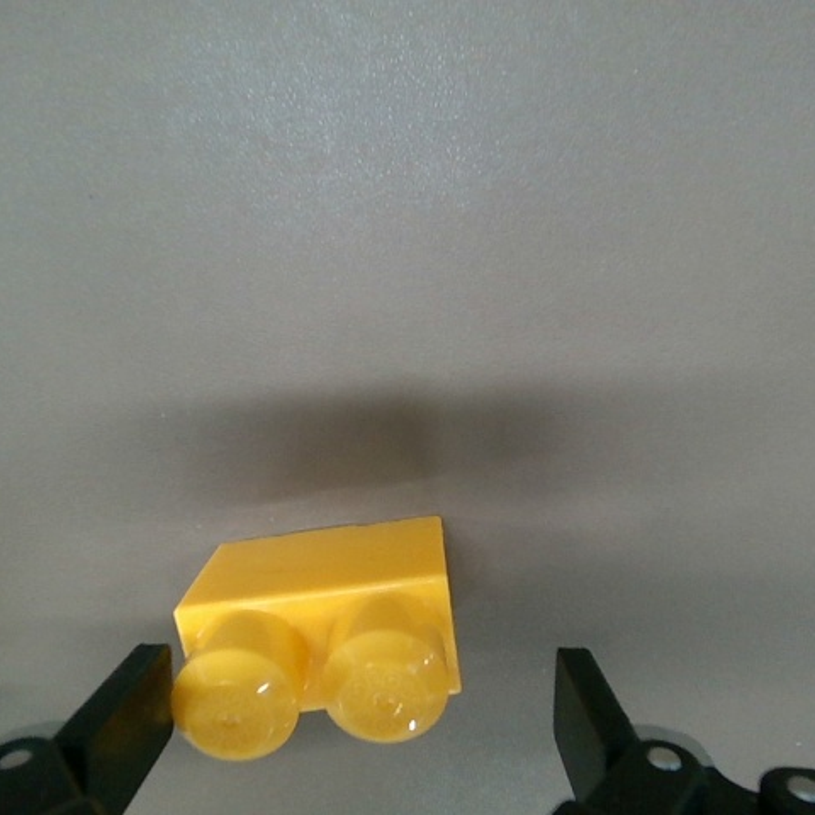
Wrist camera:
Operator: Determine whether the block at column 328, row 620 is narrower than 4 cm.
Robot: no
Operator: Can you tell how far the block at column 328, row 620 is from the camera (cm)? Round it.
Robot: Estimated at 14 cm.
